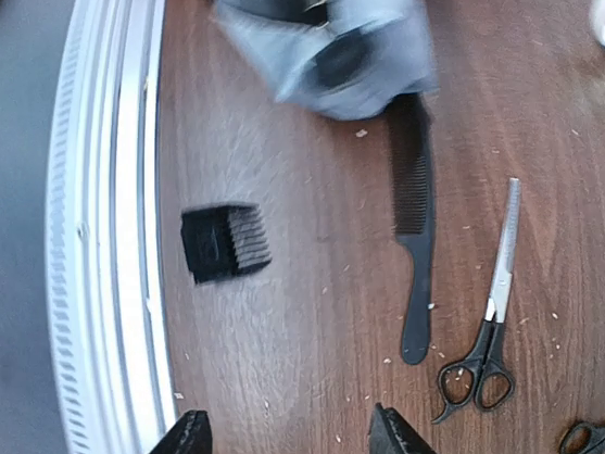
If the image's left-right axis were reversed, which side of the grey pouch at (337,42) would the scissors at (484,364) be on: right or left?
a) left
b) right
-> a
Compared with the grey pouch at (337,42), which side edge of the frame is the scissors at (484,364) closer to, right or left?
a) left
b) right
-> b
